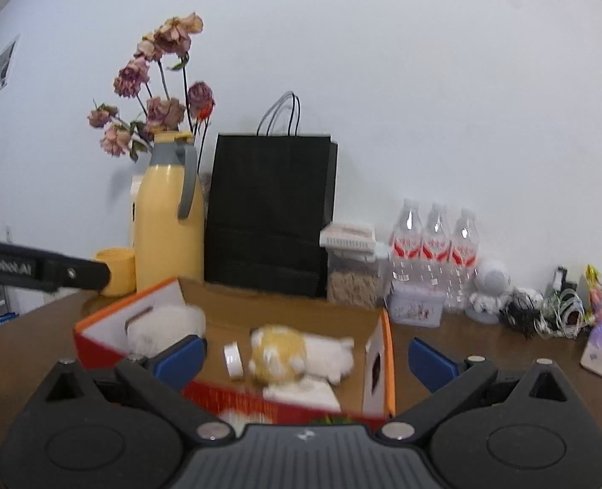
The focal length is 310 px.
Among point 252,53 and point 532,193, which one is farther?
point 252,53

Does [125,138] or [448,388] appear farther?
[125,138]

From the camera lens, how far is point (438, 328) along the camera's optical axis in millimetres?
535

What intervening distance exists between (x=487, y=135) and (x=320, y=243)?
45.0 centimetres

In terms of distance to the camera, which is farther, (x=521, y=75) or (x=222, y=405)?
(x=521, y=75)

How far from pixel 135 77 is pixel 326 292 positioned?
59.2 centimetres

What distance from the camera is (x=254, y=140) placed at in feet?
2.006

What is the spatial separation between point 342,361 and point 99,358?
271 millimetres

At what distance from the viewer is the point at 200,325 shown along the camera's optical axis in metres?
0.358

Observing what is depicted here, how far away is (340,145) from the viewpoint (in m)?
0.668

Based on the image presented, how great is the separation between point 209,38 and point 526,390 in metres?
0.930

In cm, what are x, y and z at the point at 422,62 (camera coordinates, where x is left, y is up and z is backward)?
(-27.0, 41.6, -58.6)

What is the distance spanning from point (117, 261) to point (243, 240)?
0.858ft

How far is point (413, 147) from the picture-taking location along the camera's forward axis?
2.059 ft

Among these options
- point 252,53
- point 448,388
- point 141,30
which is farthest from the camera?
point 141,30

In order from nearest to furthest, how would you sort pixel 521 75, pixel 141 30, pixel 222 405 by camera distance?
pixel 222 405 → pixel 521 75 → pixel 141 30

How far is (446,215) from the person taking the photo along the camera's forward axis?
0.625 metres

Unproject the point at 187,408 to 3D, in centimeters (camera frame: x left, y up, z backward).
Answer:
(2.6, -3.7, -6.1)

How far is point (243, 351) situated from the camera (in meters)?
0.411

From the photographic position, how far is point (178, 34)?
41.1 centimetres

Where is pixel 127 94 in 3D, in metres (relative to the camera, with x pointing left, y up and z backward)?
(0.400, 0.352, -0.588)

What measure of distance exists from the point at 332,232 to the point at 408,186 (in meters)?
0.214

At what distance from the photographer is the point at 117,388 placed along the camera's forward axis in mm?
73
